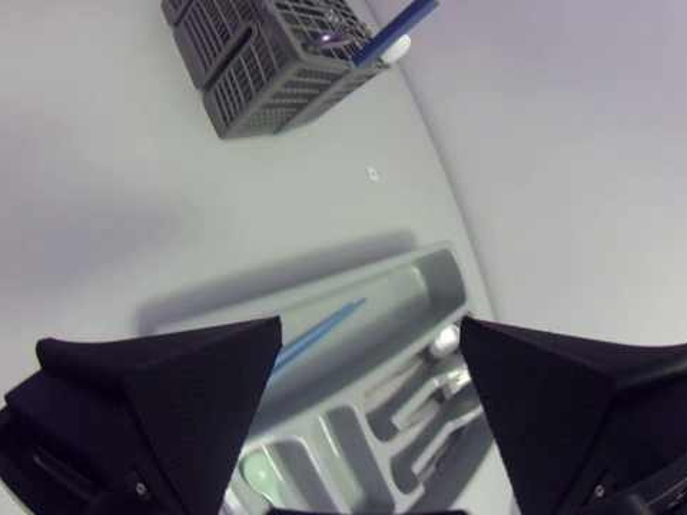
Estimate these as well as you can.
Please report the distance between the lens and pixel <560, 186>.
About 48.6 centimetres from the camera.
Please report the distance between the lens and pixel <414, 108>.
About 63.0 centimetres from the camera.
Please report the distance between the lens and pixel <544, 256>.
About 52.5 centimetres from the camera.
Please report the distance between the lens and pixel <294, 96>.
About 24.8 centimetres from the camera.
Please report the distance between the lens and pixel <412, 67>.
About 65.0 centimetres from the camera.
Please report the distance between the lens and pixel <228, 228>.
About 25.3 centimetres from the camera.
